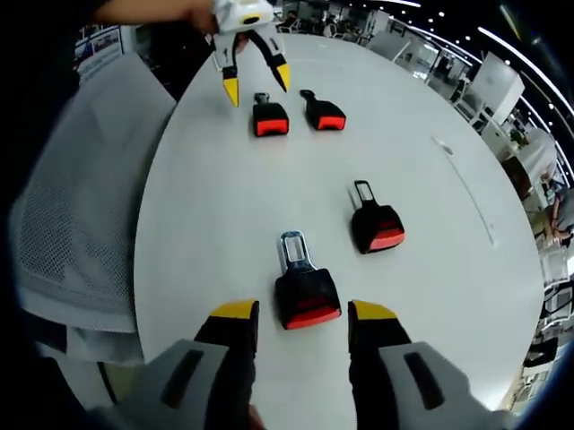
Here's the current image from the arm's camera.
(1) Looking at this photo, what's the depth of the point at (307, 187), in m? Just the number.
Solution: 0.221
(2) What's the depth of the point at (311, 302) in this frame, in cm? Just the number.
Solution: 13.6
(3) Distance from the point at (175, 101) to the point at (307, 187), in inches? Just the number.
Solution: 14.8
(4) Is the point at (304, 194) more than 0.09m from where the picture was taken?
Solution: yes
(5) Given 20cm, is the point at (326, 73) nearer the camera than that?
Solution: no
